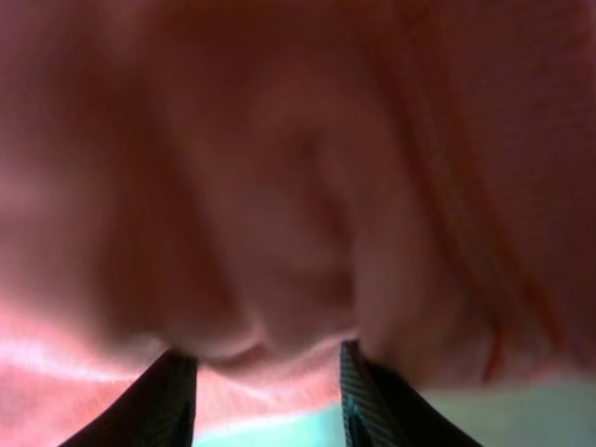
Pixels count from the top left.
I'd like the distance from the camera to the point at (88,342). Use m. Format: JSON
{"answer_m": 0.102}
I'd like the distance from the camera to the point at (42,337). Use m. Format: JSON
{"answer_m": 0.100}
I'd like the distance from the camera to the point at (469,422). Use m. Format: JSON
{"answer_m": 0.118}
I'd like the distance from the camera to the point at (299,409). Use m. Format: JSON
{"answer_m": 0.118}
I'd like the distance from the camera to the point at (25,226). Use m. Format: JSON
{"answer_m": 0.087}
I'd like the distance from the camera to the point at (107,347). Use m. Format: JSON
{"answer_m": 0.104}
